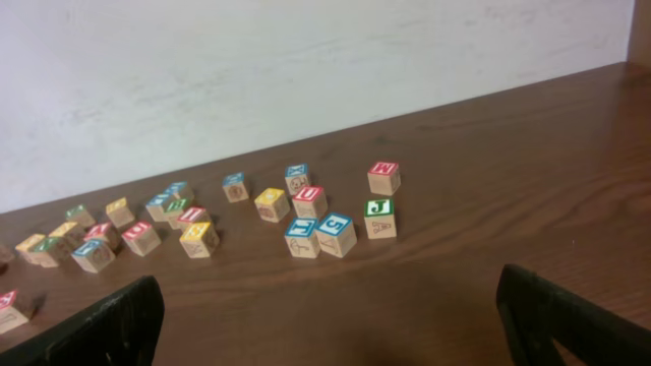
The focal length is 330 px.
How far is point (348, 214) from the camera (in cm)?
40.1
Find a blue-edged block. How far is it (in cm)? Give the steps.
Location: (301, 228)
Opposite edges: (289, 227), (315, 228)
Apparent size = √((315 - 289)² + (228 - 227)²) = 26 px
True size ≈ 2.9 cm
Distance = focal length × true size / apparent size = 330 × 2.9 / 26 = 36.8 cm
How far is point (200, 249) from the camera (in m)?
0.386
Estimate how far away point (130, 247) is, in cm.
42.9
